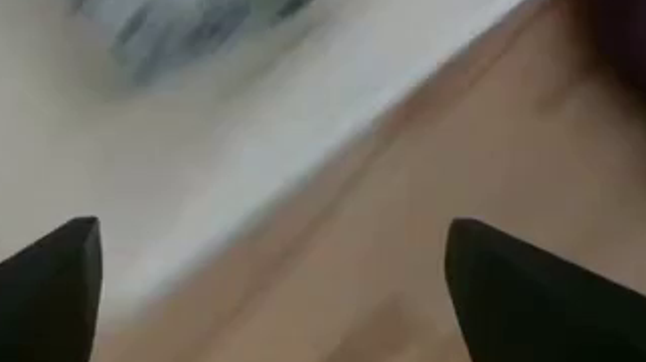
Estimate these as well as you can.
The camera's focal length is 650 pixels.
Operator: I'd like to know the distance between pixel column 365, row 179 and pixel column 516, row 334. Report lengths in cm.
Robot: 29.4cm
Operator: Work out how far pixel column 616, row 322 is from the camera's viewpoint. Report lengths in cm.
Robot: 7.6cm
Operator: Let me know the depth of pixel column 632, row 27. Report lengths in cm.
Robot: 37.8cm
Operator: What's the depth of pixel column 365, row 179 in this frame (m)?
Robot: 0.385m
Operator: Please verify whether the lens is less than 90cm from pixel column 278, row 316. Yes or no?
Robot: Yes
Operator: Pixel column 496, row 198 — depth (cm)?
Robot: 40.3cm
